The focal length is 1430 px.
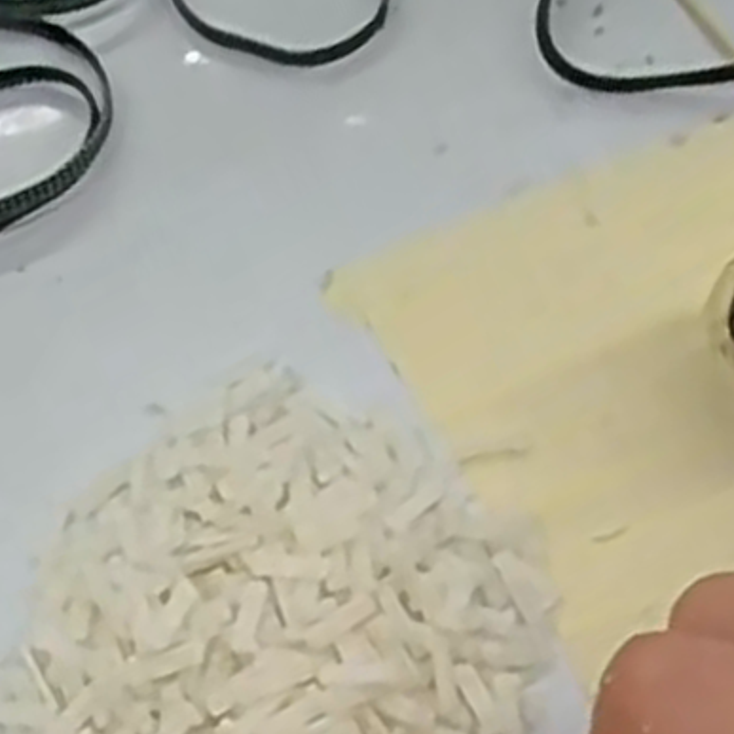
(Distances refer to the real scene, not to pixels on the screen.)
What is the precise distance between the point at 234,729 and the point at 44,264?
0.340 feet

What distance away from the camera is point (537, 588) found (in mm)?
248

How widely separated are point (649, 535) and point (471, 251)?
0.217 ft

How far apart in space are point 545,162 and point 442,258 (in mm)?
31

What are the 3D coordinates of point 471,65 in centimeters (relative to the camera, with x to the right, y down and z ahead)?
(2.1, -6.2, 30.3)

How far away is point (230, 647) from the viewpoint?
232 millimetres

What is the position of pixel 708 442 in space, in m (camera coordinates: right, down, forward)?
(0.062, 0.014, 0.266)

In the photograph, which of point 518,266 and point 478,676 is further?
point 518,266

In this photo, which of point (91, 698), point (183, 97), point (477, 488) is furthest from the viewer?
point (183, 97)

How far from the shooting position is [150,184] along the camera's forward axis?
287 mm

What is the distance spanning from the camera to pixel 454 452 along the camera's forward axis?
26.2cm

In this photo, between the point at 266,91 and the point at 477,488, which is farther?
the point at 266,91

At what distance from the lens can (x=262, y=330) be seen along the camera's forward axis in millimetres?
273

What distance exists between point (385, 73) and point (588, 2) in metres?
0.046

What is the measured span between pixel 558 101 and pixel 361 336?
0.223 feet

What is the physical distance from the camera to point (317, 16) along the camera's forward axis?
1.006ft

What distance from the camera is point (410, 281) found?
0.280 metres

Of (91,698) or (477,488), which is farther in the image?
(477,488)

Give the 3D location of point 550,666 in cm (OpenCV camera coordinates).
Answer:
(3.2, 5.1, 24.2)

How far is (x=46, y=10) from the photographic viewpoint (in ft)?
0.984

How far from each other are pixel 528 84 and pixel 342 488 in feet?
0.329

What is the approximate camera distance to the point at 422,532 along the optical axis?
249 mm

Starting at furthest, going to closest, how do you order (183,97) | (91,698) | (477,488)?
(183,97)
(477,488)
(91,698)
